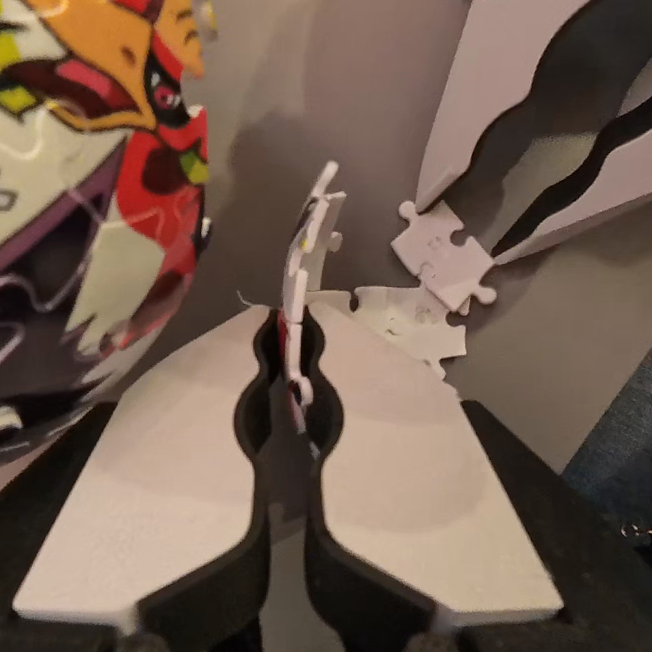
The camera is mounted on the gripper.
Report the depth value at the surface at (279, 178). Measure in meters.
Estimated at 0.178 meters.
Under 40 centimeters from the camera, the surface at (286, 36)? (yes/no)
yes
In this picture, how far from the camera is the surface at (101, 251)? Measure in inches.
Its depth is about 2.6 inches.
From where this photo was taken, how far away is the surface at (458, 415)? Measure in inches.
That's 3.6 inches.
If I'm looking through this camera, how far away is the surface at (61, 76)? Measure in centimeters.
Roughly 5.5 centimeters.
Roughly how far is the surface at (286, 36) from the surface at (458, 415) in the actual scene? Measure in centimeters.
Somewhere around 14.3 centimeters.
